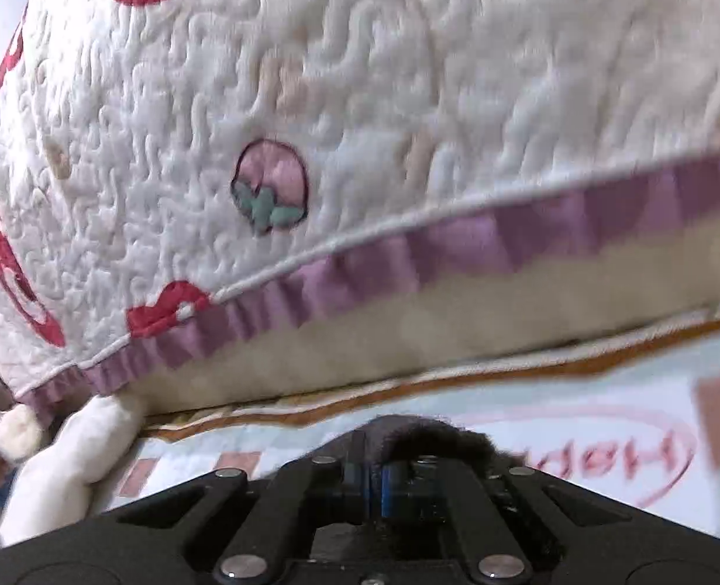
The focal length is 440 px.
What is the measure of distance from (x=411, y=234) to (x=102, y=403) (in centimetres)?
52.5

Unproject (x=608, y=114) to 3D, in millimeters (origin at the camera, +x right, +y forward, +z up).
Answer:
(131, 194, 99)

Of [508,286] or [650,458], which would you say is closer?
[650,458]

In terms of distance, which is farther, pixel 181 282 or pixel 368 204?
pixel 181 282

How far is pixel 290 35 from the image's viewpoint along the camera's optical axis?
0.747 ft

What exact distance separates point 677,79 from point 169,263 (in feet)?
1.34

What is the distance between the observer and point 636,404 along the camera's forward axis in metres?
0.23

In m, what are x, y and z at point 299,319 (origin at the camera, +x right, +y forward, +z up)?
(-0.051, 0.363, -0.022)

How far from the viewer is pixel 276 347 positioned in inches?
16.17

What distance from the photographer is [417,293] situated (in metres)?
0.32

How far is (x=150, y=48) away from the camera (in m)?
0.26

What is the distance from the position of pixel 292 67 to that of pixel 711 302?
0.32m

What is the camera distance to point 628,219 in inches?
8.68

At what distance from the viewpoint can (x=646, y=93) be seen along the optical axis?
178 millimetres

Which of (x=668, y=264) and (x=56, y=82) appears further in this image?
(x=56, y=82)

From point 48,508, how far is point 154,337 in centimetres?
28.9

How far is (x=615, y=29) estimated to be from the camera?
16.5 cm
